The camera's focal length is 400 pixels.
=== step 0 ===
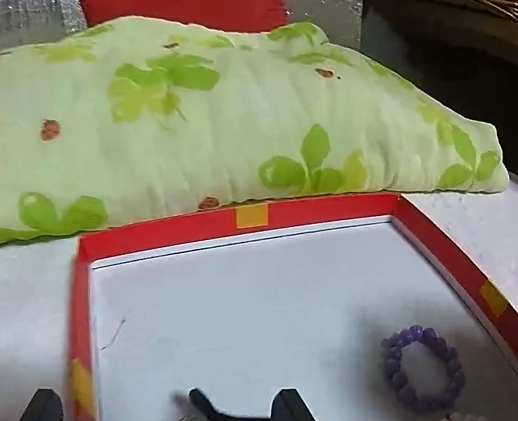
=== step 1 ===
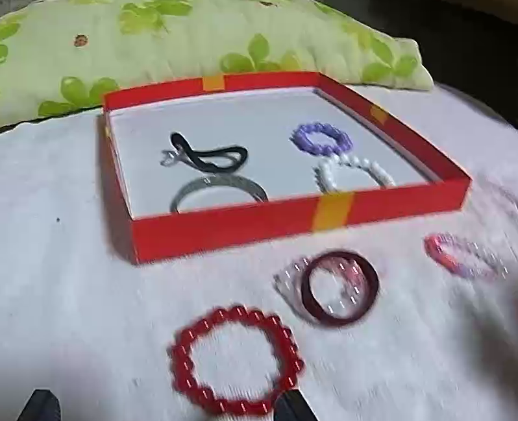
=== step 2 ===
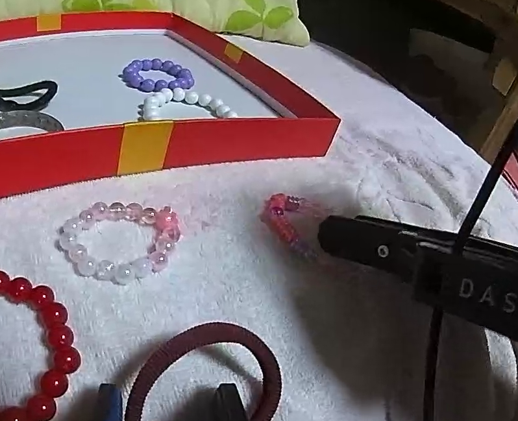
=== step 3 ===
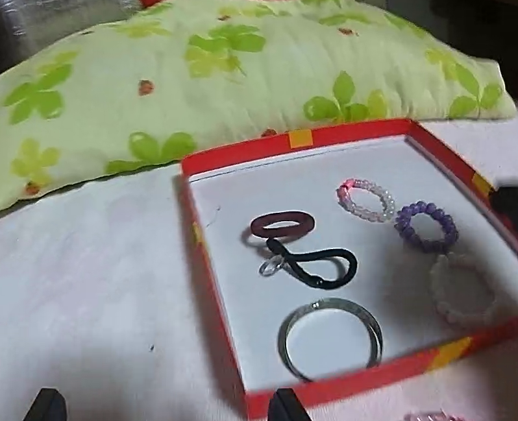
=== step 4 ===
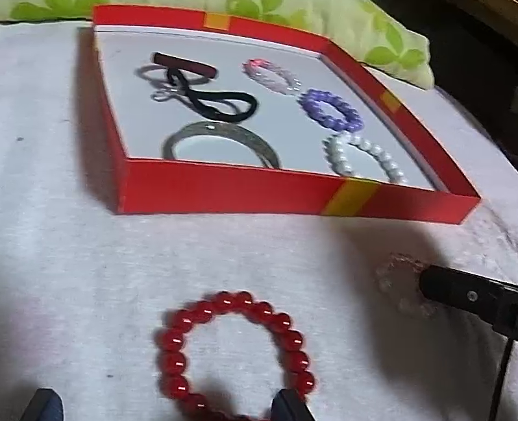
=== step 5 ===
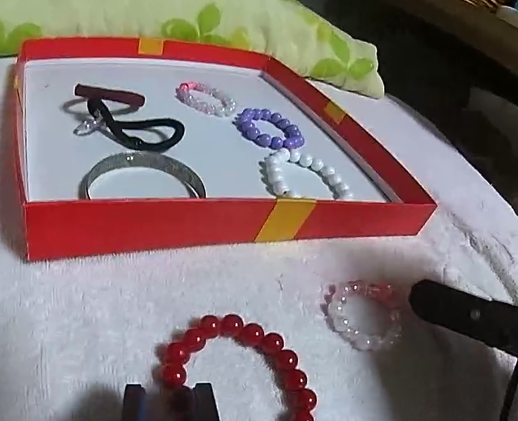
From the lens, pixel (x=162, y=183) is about 21.6 centimetres away.
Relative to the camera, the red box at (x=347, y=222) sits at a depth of 23.2 centimetres.
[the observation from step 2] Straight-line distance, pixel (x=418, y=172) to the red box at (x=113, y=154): 25.1 centimetres.
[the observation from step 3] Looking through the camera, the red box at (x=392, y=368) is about 19.7 centimetres away.
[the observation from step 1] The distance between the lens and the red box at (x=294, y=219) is 24.8 centimetres.
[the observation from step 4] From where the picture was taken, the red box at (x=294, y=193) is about 20.6 centimetres away.
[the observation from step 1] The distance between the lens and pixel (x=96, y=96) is 44.7 centimetres.
